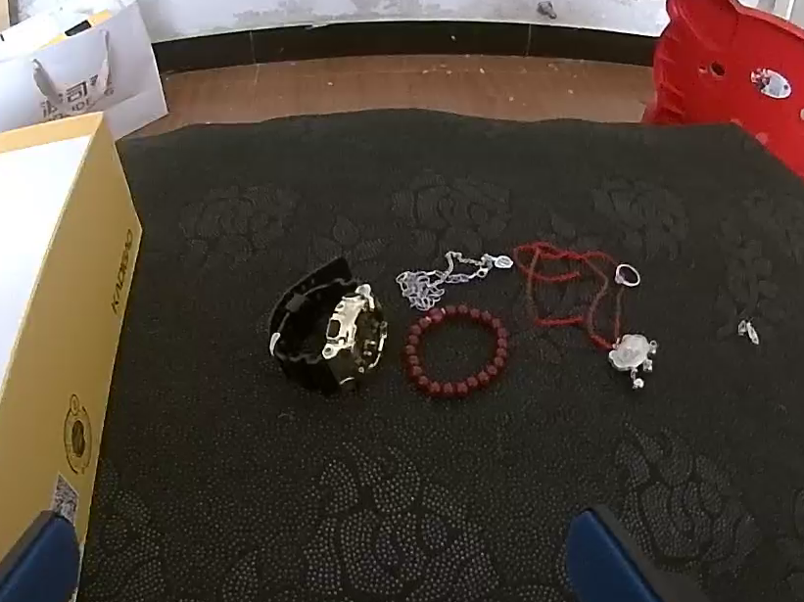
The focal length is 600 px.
From the camera's view, to catch the silver pendant seen at (634,353) before it topples sideways into the black-strapped watch seen at (328,327), put the support on its left or right side?
[1] right [2] left
[2] left
To push the black-strapped watch seen at (328,327) away from the silver pendant seen at (634,353), should I put my hand on the left or right side of the black-strapped watch seen at (328,327), as seen from the camera?
[1] left [2] right
[2] right
